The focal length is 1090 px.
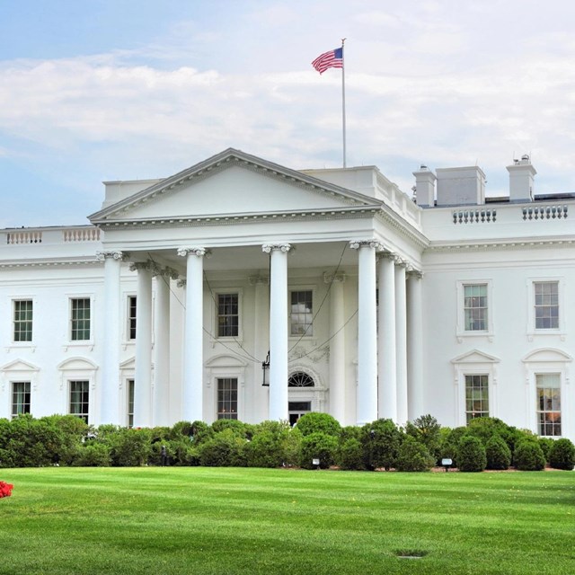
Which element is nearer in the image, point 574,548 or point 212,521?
point 574,548

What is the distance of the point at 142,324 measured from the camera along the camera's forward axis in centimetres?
4266

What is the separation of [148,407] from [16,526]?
26.2m

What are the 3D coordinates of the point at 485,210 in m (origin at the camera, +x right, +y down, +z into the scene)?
(8.41, -3.26, 46.41)

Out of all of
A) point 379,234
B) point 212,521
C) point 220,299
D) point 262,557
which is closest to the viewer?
point 262,557

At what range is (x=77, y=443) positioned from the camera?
34.3 metres

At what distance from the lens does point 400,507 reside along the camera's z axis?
747 inches

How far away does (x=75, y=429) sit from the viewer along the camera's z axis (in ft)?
117

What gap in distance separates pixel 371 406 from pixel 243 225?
8.21 meters

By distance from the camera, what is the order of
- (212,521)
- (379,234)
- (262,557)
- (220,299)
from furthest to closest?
(220,299) → (379,234) → (212,521) → (262,557)

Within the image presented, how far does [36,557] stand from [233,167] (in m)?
28.0

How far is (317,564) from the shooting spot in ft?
43.6

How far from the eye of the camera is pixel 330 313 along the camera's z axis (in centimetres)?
4609

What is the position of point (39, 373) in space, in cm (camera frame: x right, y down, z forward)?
(-1154, 400, 5094)

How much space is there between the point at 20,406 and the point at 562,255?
25623 millimetres

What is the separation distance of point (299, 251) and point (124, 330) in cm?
1161

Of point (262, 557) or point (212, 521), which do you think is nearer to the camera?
point (262, 557)

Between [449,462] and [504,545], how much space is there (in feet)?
56.3

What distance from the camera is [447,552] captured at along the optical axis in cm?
1412

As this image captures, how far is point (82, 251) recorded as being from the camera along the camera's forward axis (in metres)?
50.5

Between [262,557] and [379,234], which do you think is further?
[379,234]

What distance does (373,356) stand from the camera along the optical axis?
3838 centimetres

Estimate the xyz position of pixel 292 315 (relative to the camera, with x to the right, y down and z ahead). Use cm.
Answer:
(21, 121, 4688)
